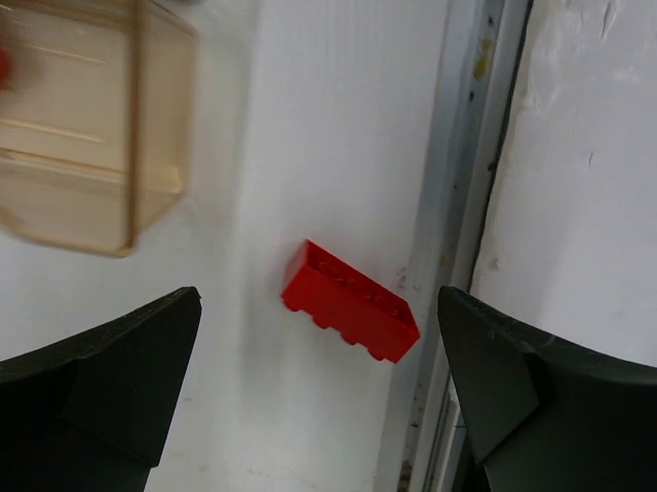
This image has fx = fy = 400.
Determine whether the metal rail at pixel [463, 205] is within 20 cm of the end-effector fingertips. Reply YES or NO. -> YES
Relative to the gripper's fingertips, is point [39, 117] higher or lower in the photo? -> Point [39, 117] is higher in the photo.
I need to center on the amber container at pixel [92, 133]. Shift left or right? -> I'd say left.
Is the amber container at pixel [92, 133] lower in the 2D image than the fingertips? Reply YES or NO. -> NO.
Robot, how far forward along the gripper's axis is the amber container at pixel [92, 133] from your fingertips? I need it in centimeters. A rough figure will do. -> 7 cm forward.
